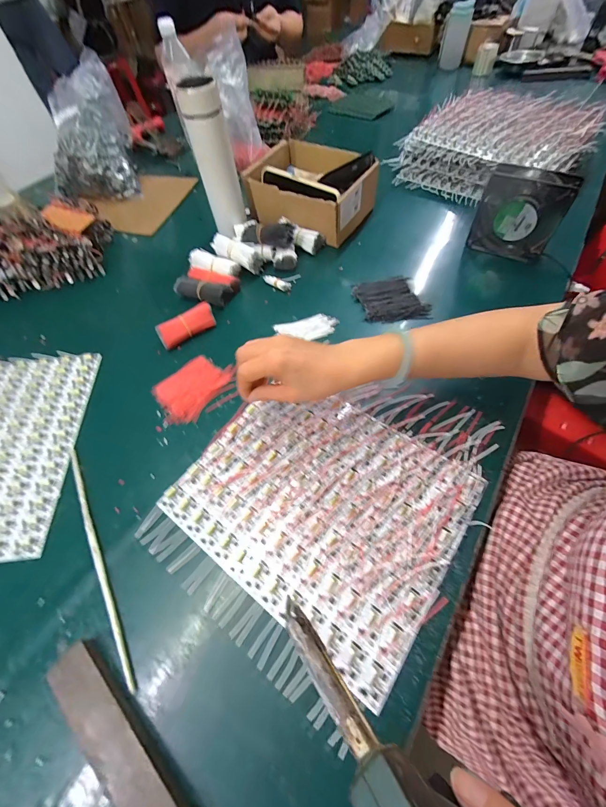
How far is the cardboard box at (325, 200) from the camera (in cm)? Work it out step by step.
Edges: (242, 172), (372, 210)
Actual span ≈ 26.8 cm
Apparent span = √((372 - 242)² + (210 - 172)²) = 135 px
Focal length ≈ 310 px
Distance = focal length × actual span / apparent span = 310 × 26.8 / 135 = 61.5 cm
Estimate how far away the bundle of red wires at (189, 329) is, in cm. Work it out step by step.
Edges: (160, 339), (212, 312)
Actual span ≈ 9.3 cm
Apparent span = √((212 - 160)² + (339 - 312)²) = 59 px
Distance = focal length × actual span / apparent span = 310 × 9.3 / 59 = 48.9 cm
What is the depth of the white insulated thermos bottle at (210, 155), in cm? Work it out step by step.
Edges: (193, 77), (229, 237)
Actual span ≈ 29.1 cm
Apparent span = √((229 - 193)² + (237 - 77)²) = 164 px
Distance = focal length × actual span / apparent span = 310 × 29.1 / 164 = 55.0 cm
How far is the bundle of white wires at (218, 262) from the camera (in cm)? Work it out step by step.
Edges: (188, 256), (241, 268)
Actual span ≈ 9.7 cm
Apparent span = √((241 - 188)² + (268 - 256)²) = 54 px
Distance = focal length × actual span / apparent span = 310 × 9.7 / 54 = 55.7 cm
